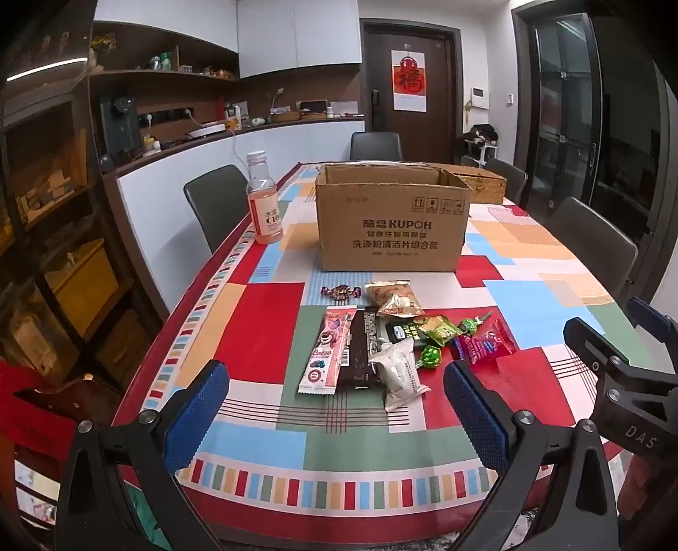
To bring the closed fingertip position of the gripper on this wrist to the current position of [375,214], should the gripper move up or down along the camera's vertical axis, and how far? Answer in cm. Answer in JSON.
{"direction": "up", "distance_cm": 14.1}

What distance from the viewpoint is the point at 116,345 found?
2.655 ft

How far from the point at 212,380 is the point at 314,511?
0.17m

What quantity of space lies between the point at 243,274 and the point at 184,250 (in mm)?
853

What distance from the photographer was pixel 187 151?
3.315 feet

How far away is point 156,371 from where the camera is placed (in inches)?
10.91

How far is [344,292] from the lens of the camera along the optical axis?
372mm

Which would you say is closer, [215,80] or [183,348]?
[183,348]

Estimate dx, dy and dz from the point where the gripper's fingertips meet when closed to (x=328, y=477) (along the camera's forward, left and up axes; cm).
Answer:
(5.5, 0.7, -13.2)

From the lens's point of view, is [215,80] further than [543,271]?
Yes

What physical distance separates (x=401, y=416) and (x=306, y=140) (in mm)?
2205

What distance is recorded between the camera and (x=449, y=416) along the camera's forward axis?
224 mm

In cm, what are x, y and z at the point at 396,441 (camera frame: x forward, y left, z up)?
(21.0, -5.6, -14.4)

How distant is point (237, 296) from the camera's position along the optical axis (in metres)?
0.40

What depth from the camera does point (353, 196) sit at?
0.35 meters

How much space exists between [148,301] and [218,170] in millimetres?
667

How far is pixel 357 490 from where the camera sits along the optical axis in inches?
6.89

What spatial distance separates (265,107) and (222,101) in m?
0.43

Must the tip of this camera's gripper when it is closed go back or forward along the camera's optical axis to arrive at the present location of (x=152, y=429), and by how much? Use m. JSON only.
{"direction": "back", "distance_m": 0.074}

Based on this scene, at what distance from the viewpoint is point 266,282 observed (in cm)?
42.5

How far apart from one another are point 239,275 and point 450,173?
1.385 feet

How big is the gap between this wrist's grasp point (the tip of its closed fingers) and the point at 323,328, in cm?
17.8

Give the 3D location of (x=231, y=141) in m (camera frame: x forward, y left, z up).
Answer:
(1.434, 0.698, 0.974)

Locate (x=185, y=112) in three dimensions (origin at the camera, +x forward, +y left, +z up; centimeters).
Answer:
(136.1, 111.8, 130.3)

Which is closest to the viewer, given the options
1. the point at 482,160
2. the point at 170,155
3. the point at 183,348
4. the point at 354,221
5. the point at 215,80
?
the point at 183,348

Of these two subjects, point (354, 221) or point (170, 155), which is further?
point (170, 155)

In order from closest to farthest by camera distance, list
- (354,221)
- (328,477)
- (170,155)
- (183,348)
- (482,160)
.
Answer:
(328,477) → (183,348) → (354,221) → (170,155) → (482,160)
